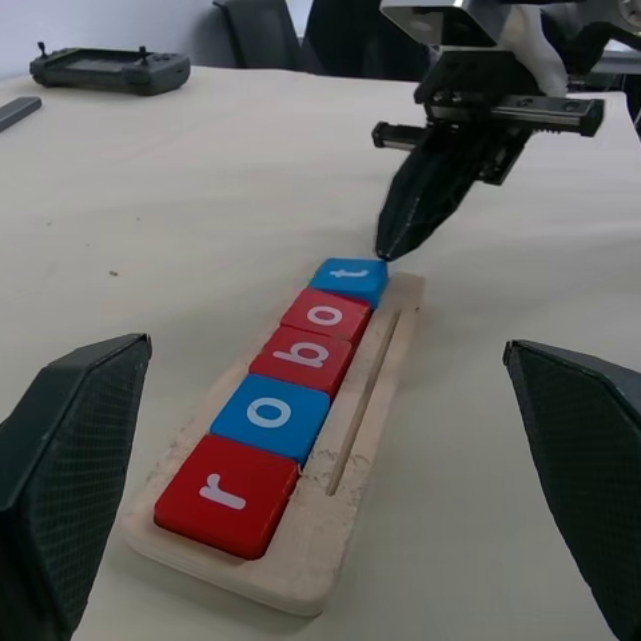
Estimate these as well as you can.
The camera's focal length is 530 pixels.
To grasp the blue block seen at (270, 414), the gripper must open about 3.0cm.
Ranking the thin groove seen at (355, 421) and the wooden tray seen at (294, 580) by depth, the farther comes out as the thin groove.
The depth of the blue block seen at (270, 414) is 16.1cm.
